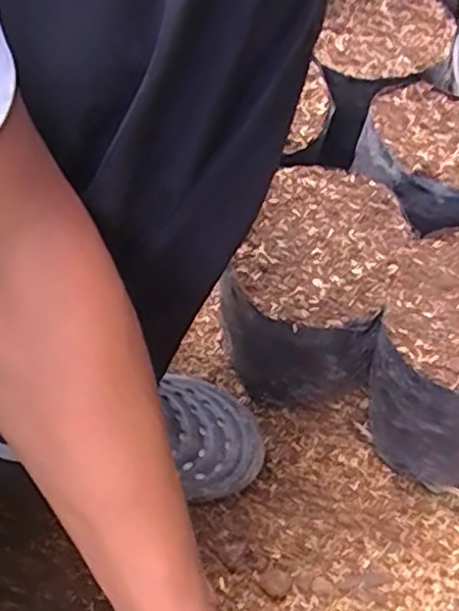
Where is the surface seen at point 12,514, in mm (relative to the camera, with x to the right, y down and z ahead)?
(-172, 167, 539)

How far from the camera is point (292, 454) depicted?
1.985ft

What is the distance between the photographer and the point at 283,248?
533mm

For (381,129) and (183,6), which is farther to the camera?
(381,129)

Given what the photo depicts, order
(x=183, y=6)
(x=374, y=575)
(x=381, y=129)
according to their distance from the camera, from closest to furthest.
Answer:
1. (x=183, y=6)
2. (x=374, y=575)
3. (x=381, y=129)

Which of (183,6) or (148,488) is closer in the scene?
(183,6)

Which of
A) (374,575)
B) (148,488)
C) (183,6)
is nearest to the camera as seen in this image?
(183,6)

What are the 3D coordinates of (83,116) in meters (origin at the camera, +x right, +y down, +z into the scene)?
(-0.063, -0.082, 0.303)

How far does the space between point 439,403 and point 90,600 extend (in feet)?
0.993

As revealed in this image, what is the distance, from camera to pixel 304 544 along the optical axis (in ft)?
1.790

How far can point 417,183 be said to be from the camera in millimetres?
557

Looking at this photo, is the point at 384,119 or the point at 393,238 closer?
the point at 393,238

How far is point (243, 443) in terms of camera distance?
55.5 centimetres

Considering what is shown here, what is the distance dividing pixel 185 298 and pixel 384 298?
165 millimetres

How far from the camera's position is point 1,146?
0.276 metres

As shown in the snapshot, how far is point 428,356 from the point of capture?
46.5 cm

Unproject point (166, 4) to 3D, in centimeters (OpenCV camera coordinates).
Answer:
(-2.4, -11.7, 27.1)

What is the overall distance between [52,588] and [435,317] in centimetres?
35.7

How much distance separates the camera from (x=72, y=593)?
1.679ft

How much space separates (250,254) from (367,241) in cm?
9.5

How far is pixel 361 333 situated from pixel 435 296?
0.064 m

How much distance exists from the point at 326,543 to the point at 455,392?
19.0cm

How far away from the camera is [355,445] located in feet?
1.946
